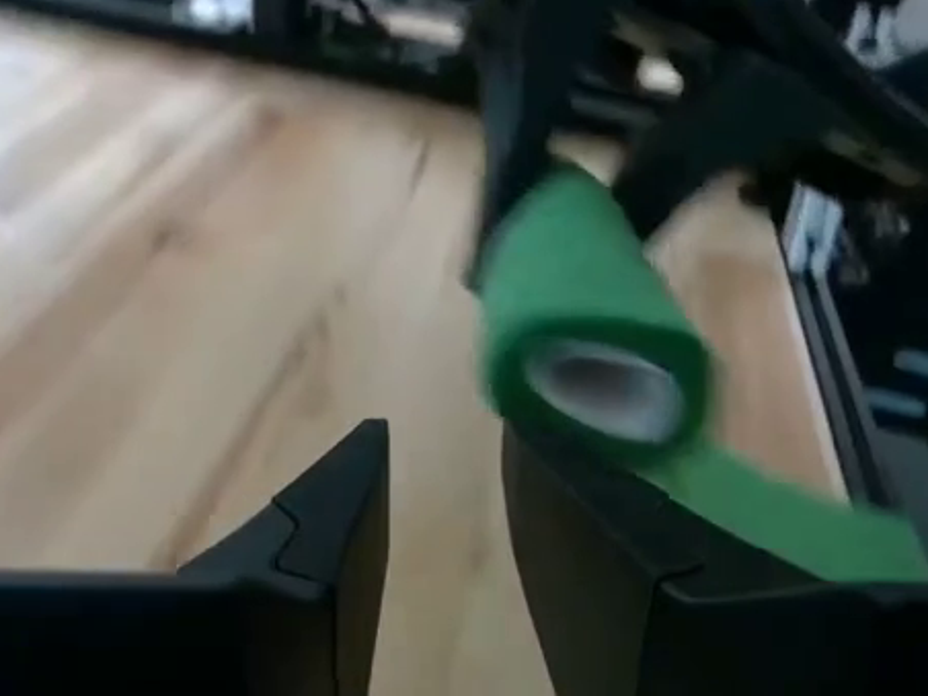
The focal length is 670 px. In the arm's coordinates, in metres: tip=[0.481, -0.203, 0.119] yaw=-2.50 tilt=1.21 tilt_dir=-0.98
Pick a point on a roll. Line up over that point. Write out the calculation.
Roll: at (596, 327)
Going straight down, the gripper lands: below the picture
Error right in the picture ≈ 0.023 m
Error up in the picture ≈ 0.012 m
Picture right, in the arm's axes = (cos(yaw), sin(yaw)) = (cos(-2.50), sin(-2.50)) = (-0.801, -0.598)
Picture up, in the arm's axes = (-sin(yaw), cos(yaw)) = (0.598, -0.801)
Move = error right * picture right + error up * picture up = 0.023 * (-0.801, -0.598) + 0.012 * (0.598, -0.801) = (-0.011, -0.023) m
Goal = tip + move = (0.481, -0.203) + (-0.011, -0.023) = (0.470, -0.226) m
Distance to move = sqrt((-0.011)^2 + (-0.023)^2) = 0.025 m
Lined up already (within 0.02 m)? 0.025 >= 0.02, so no
